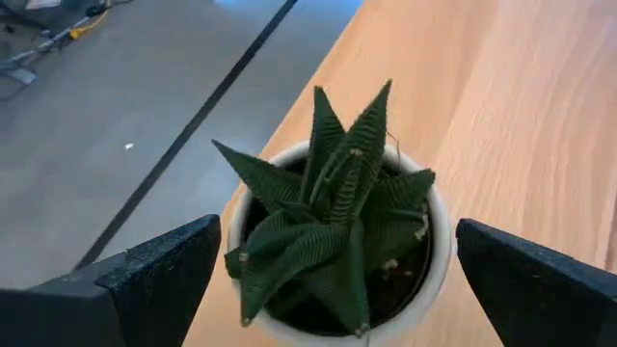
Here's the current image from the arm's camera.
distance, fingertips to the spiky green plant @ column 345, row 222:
1.8 centimetres.
